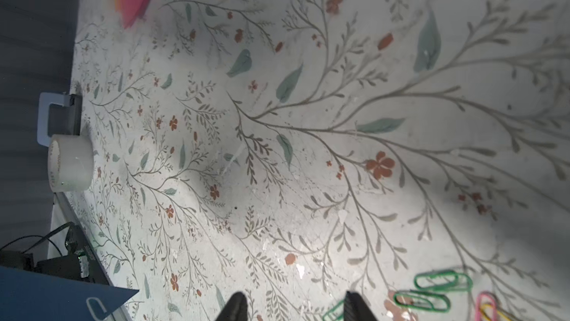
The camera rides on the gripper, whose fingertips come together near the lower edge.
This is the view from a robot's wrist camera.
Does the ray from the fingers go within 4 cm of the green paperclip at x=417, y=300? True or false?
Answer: false
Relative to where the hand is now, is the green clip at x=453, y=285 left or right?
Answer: right
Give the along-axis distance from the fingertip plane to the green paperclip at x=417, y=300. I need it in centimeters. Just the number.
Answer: 3.1
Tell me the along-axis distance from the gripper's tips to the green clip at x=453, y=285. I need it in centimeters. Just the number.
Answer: 2.8
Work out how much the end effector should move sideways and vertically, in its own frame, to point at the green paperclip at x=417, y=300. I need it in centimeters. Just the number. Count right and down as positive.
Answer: 6.4, 3.7
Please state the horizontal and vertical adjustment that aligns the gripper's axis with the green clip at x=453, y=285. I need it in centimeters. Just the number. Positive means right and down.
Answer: 7.8, 2.2
